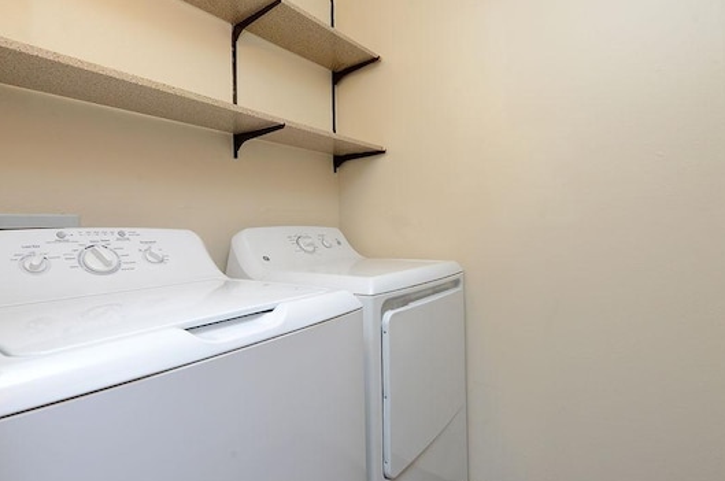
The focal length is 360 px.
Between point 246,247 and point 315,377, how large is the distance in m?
0.72

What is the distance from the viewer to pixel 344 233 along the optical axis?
6.43ft

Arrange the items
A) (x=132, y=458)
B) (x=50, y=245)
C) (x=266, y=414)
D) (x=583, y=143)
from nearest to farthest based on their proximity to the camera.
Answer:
1. (x=132, y=458)
2. (x=266, y=414)
3. (x=50, y=245)
4. (x=583, y=143)

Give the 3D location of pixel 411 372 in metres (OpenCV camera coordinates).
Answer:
(0.16, 0.40, 1.12)

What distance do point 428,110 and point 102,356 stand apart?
1480mm

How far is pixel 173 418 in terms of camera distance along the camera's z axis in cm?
55

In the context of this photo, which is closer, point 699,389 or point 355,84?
point 699,389

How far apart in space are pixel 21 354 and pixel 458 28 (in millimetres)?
1692

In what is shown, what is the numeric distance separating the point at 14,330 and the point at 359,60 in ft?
5.49

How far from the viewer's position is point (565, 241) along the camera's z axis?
1.28m

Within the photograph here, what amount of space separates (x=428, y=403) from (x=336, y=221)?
1.08m

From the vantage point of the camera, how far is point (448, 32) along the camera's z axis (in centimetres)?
154

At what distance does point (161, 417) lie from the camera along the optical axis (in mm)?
533

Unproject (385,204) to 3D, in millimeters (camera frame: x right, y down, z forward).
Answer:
(122, -177, 1775)

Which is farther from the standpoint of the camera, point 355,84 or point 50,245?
point 355,84

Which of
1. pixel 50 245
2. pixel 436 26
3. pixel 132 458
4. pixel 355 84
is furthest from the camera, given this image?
pixel 355 84

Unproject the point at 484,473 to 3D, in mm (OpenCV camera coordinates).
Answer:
(508, 957, 1482)

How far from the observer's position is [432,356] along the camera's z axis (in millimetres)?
1226

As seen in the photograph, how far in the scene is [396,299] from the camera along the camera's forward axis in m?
1.13

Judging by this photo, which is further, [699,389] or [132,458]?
[699,389]

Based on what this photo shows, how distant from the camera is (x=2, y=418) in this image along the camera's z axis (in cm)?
41

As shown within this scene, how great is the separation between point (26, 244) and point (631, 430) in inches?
71.0

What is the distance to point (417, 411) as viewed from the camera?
1.13 meters
